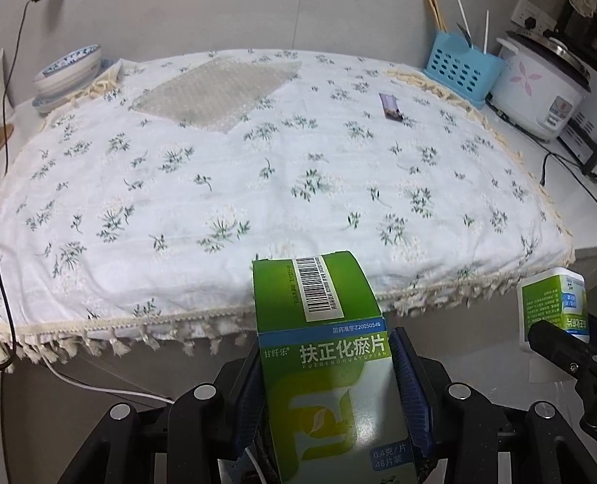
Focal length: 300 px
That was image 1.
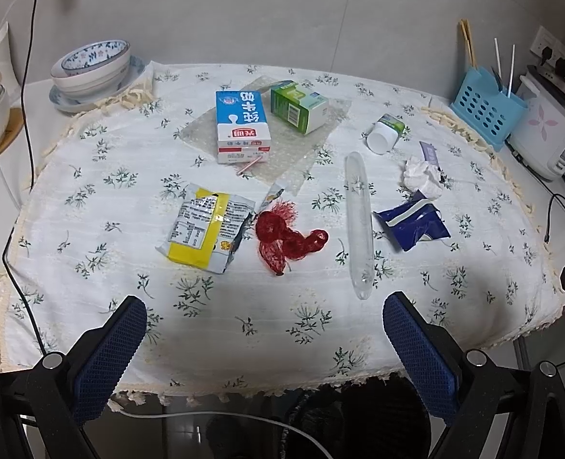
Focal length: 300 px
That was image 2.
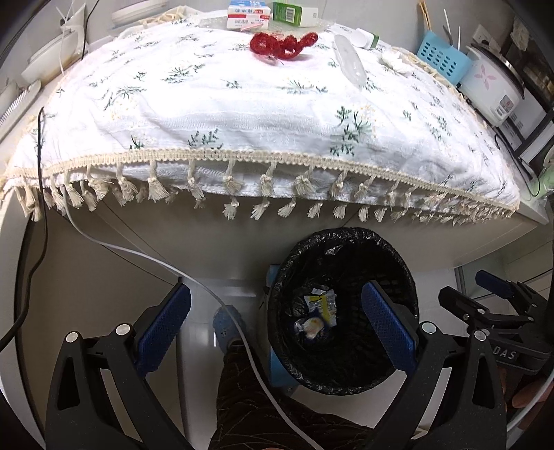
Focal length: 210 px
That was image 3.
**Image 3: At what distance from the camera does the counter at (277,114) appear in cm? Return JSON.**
{"answer_cm": 13.3}

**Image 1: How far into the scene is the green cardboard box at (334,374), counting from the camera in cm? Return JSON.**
{"answer_cm": 9.3}

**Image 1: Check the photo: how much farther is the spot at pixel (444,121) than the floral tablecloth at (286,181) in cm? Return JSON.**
{"answer_cm": 14.0}

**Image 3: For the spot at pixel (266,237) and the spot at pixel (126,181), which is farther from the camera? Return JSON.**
{"answer": "spot at pixel (266,237)"}

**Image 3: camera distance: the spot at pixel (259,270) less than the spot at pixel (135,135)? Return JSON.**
{"answer": false}

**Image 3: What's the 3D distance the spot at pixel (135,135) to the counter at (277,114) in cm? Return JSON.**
{"answer_cm": 10.6}

